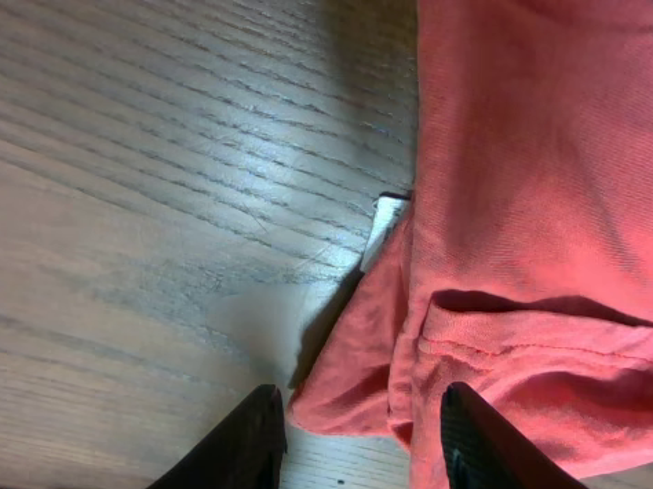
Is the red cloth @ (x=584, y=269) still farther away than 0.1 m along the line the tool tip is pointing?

nope

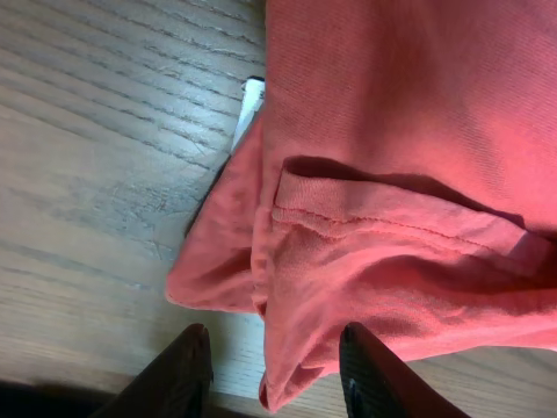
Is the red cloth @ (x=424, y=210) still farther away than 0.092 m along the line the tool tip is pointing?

nope

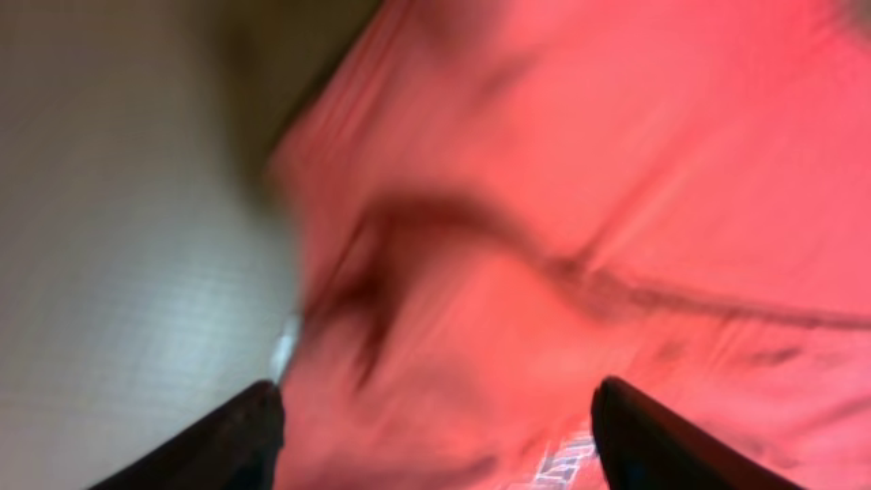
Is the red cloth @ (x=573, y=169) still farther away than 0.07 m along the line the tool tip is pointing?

yep

